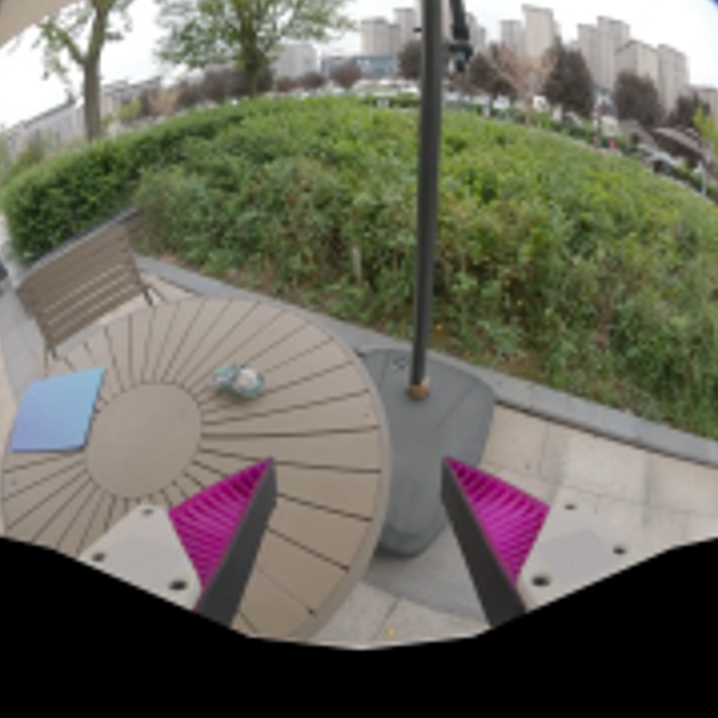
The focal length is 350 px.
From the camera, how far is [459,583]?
0.95m

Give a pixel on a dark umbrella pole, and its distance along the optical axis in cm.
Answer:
(423,246), 89.0 cm

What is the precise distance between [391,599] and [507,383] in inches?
43.33

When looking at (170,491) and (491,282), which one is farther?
(491,282)

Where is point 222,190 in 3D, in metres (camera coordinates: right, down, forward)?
(-1.041, -1.255, 2.293)

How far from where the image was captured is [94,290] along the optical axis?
99.2 cm

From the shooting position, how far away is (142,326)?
70.4cm

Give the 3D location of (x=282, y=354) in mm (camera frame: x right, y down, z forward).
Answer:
(-141, -6, 639)

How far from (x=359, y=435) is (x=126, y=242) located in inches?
45.53

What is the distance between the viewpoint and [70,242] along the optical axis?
2319 millimetres

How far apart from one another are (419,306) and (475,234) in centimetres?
66.8

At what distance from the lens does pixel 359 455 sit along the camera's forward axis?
481mm

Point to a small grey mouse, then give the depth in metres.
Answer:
[242,383], 0.552 metres

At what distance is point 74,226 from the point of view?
2.38 metres

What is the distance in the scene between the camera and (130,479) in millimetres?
431

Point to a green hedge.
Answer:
(515, 226)

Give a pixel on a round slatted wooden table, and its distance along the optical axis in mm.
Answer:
[162,447], 482 mm

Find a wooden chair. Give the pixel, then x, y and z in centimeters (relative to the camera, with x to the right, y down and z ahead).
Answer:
(82, 278), at (-100.6, -26.5, 94.5)

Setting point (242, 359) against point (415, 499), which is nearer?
point (242, 359)

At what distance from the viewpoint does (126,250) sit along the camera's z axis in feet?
3.46

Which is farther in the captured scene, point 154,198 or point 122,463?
point 154,198

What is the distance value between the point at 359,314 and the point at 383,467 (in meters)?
1.49
